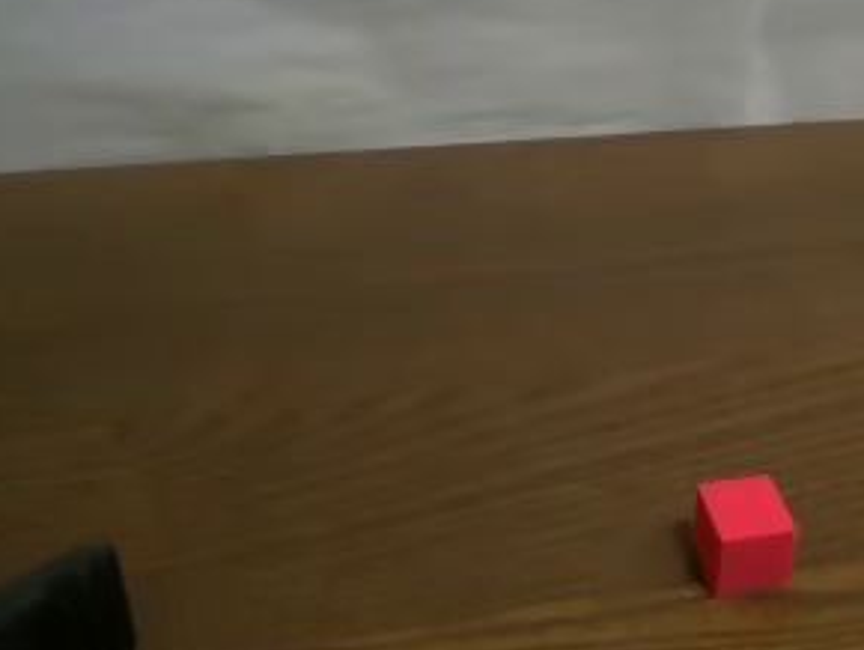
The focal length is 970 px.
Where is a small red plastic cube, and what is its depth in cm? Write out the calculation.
Pixel: (743, 532)
Opposite edges: (739, 478), (753, 590)
Span in pixels = √((753 − 739)² + (590 − 478)²) = 113 px
Real span ≈ 3.6 cm
Distance = focal length × real span / span in pixels = 970 × 3.6 / 113 = 30.9 cm
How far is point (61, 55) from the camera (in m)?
0.58
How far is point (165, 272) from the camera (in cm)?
49.8
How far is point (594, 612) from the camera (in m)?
0.31
